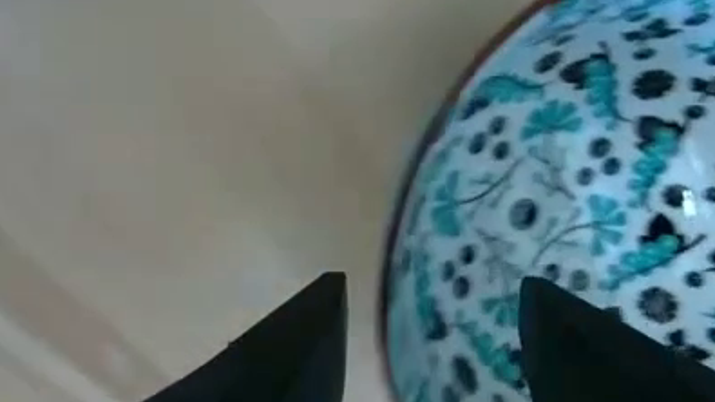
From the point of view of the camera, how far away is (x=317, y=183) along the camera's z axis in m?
0.137

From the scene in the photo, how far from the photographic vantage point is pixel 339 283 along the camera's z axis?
100mm

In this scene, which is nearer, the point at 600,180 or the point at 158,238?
the point at 158,238

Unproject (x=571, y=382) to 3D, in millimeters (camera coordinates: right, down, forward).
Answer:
(30, 26, 81)

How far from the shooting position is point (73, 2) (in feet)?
0.372

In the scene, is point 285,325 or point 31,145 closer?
point 285,325

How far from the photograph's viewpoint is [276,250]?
0.138 meters

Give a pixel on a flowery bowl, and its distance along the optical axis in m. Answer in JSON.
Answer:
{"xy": [632, 227], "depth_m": 0.163}

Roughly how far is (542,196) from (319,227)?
0.061 metres

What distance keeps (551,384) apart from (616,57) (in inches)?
3.70

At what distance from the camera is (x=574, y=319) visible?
3.31 inches

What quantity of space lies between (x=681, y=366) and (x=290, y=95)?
9.2 centimetres

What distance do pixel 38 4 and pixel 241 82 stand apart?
0.039 meters

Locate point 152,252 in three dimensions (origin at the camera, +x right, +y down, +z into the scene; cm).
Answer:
(-4.4, 1.1, 13.0)

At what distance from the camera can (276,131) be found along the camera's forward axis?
13.1 cm

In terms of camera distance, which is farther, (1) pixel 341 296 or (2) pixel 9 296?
(2) pixel 9 296

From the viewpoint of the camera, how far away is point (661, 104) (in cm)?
15.4

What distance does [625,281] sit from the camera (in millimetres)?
164
